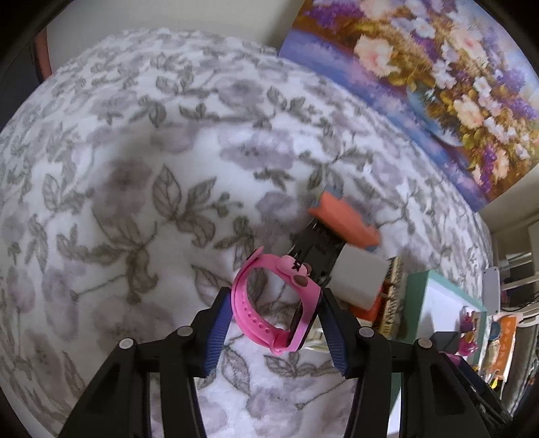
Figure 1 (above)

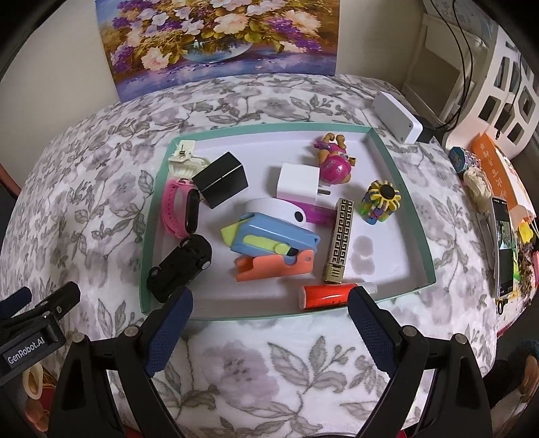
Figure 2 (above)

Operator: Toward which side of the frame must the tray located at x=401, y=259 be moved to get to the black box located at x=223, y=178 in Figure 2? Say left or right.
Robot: left
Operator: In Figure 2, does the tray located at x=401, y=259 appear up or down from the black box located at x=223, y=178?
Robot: down
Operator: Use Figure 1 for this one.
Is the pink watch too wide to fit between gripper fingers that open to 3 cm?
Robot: yes
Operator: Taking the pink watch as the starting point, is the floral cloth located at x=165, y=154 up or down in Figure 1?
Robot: up
